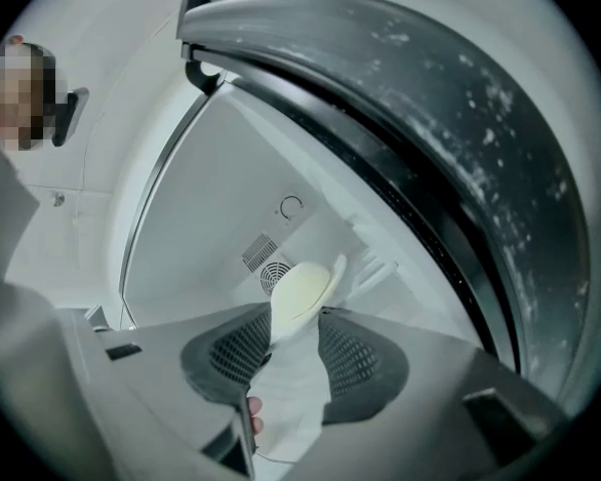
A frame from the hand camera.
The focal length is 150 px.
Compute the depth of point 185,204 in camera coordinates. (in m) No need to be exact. ~0.15 metres
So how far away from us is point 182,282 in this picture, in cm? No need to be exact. ~28 centimetres
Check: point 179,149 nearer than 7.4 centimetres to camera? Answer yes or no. no
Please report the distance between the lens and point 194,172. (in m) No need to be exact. ~0.13 metres
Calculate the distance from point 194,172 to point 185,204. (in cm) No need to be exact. ~4 centimetres
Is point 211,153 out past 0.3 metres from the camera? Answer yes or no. no
